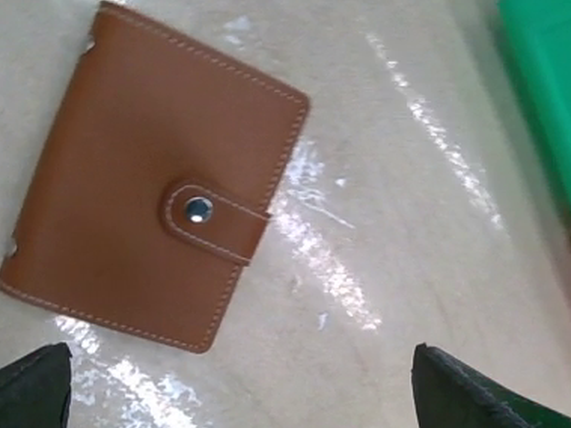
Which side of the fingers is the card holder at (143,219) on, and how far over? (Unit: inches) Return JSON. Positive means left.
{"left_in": 1.4}

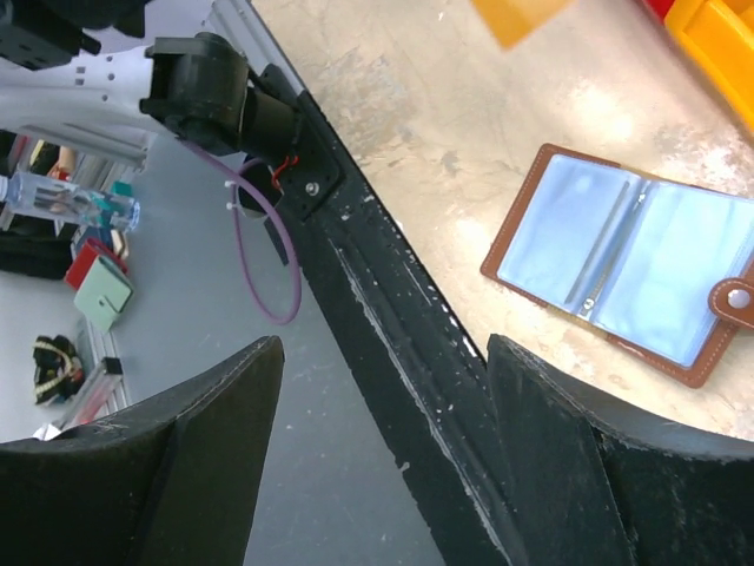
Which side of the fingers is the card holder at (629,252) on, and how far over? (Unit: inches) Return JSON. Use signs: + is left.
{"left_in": -5.8}

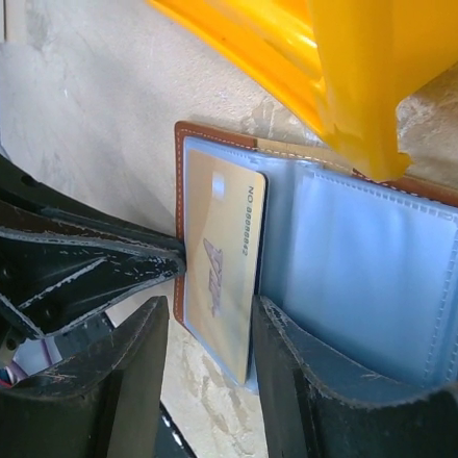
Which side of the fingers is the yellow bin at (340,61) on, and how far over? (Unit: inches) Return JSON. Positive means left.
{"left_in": -0.8}

